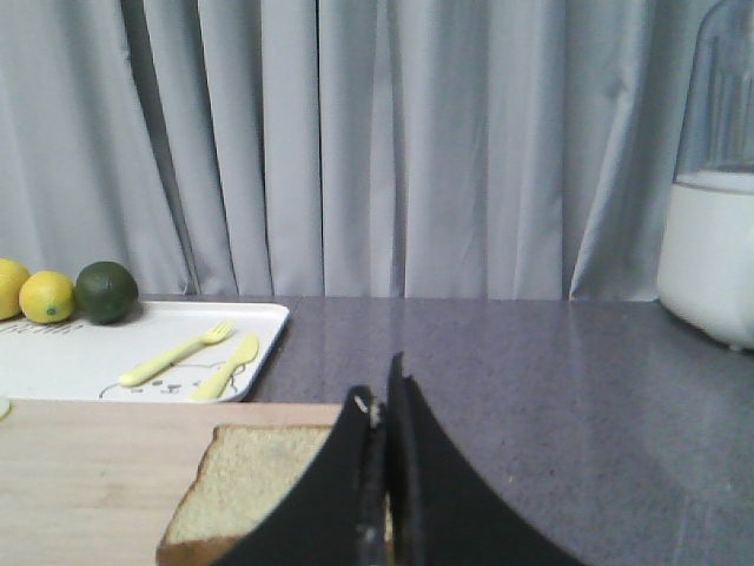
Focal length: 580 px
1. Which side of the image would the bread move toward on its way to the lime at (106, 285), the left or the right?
left
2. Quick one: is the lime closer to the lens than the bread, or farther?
farther
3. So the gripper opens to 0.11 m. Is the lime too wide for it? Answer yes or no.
no
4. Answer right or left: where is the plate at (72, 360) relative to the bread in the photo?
left
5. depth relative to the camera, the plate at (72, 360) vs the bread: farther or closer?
farther
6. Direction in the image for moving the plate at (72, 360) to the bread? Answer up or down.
down
